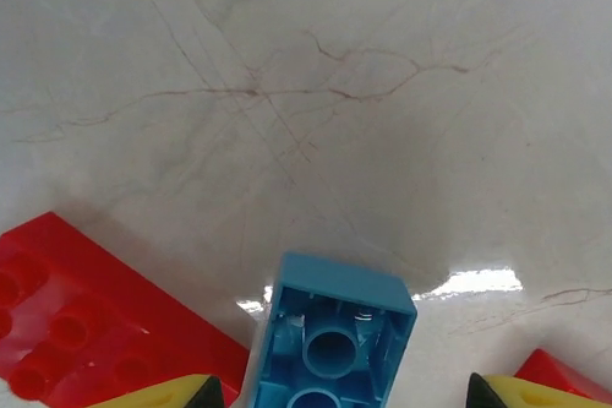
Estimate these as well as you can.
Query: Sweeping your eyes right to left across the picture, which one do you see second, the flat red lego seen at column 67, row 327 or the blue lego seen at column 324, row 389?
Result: the flat red lego
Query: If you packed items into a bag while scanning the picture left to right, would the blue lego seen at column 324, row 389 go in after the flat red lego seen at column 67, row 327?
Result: yes
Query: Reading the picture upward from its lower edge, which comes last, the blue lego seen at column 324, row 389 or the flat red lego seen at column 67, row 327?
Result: the flat red lego
